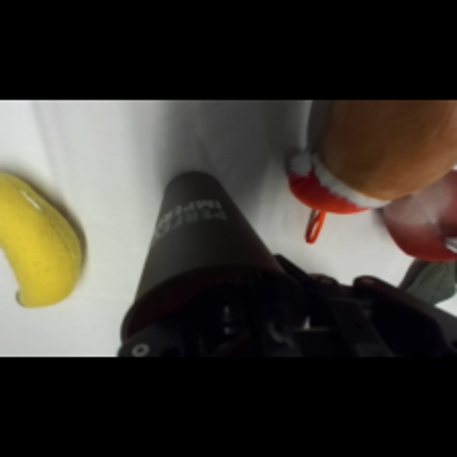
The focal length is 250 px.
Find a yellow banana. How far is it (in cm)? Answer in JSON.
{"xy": [41, 247], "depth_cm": 19.6}
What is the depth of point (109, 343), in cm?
31.0
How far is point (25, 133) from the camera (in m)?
0.20
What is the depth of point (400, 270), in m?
0.29
